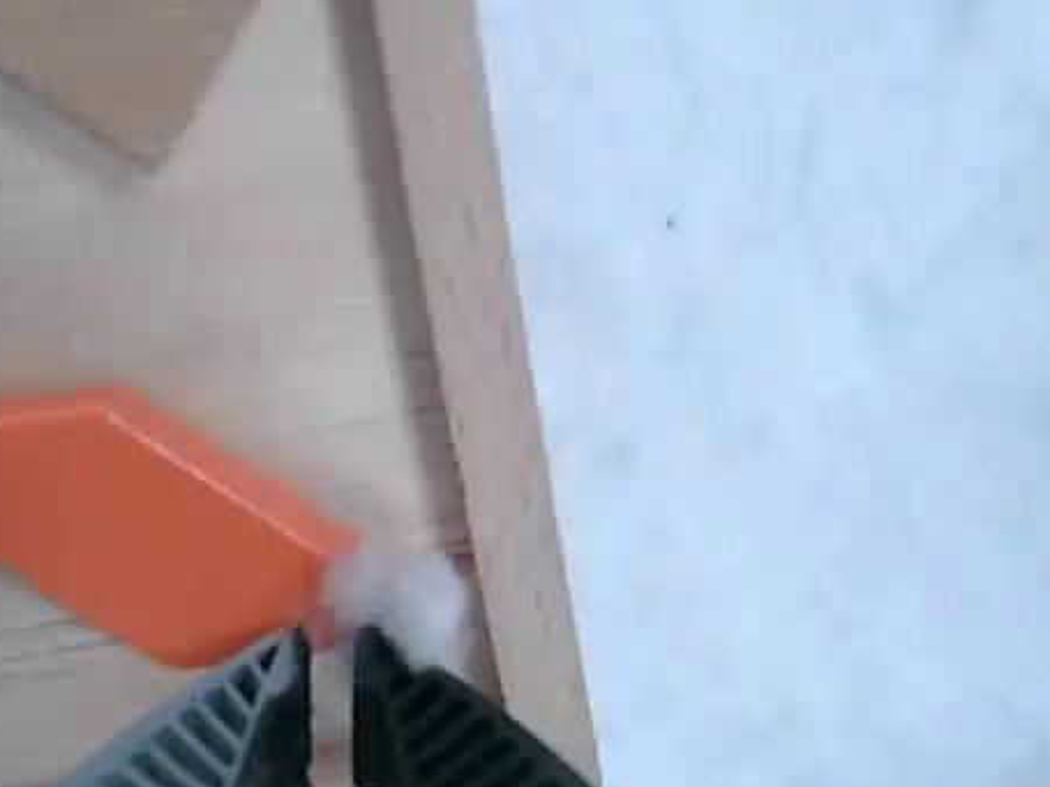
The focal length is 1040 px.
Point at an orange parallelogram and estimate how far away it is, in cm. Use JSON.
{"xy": [86, 492], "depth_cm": 12.1}
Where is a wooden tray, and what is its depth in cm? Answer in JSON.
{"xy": [303, 285], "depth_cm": 11.9}
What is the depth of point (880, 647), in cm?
13.9
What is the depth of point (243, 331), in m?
0.121
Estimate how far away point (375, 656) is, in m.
0.119
